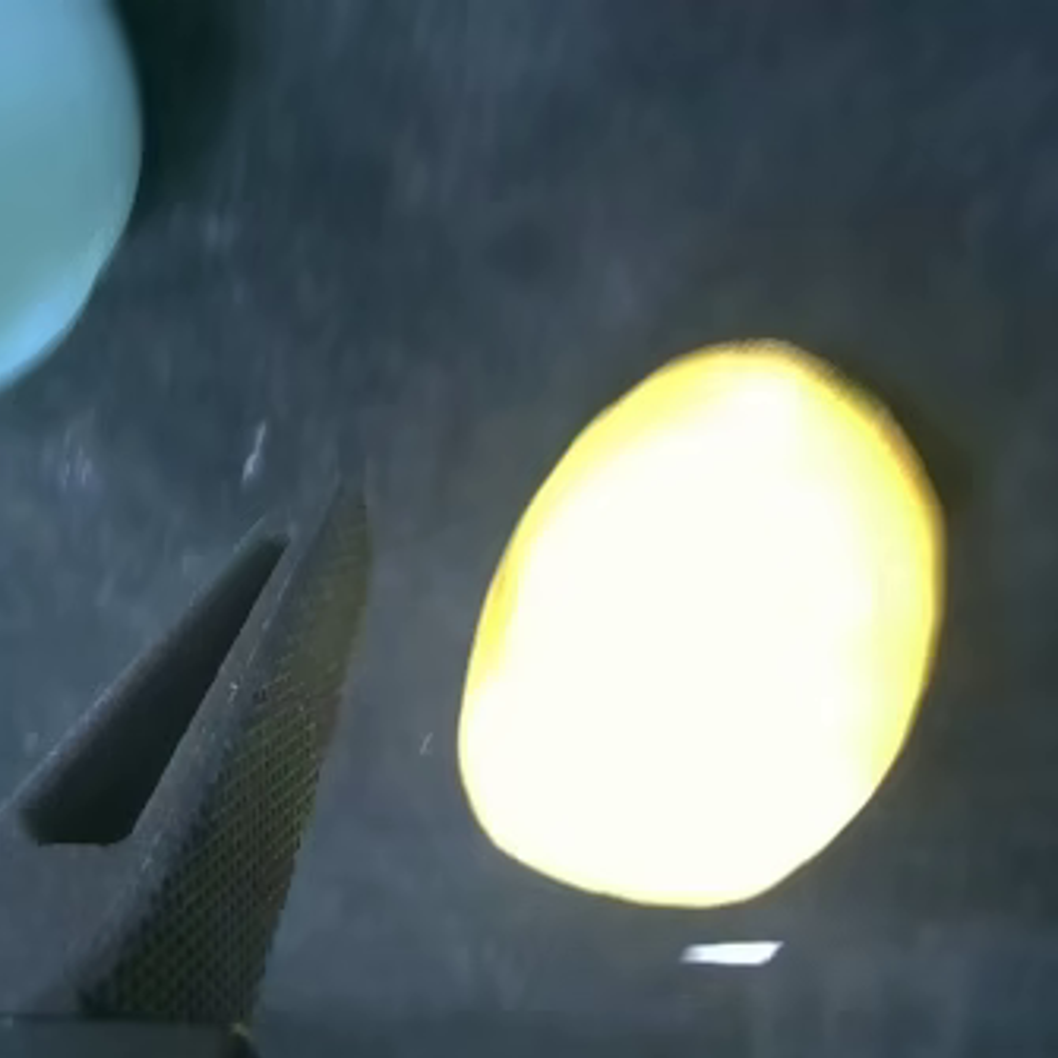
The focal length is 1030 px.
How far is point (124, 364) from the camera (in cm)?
15.2
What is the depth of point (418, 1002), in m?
0.239
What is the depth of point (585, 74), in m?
0.130
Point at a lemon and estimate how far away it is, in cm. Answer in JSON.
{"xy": [702, 645], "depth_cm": 12.5}
